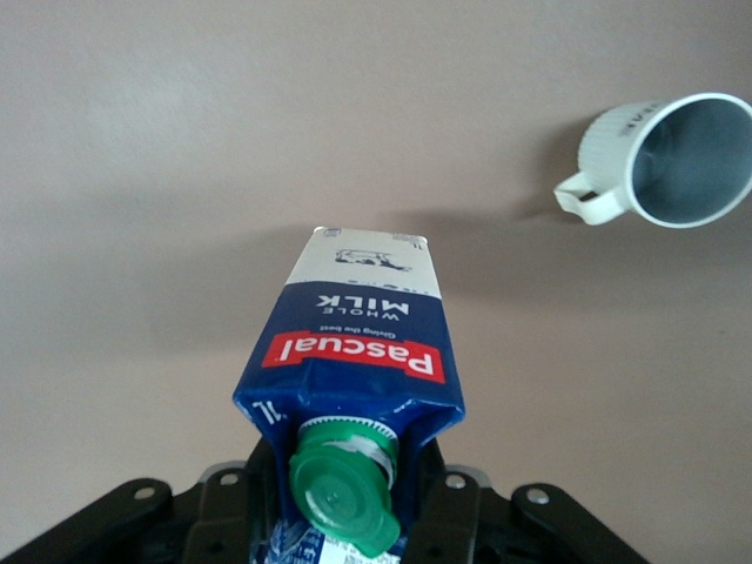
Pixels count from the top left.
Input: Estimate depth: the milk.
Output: approx. 15.6 cm
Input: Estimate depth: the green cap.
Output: approx. 12.3 cm
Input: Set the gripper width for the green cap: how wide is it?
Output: approx. 2.8 cm
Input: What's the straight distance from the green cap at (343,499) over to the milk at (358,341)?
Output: approx. 5.1 cm
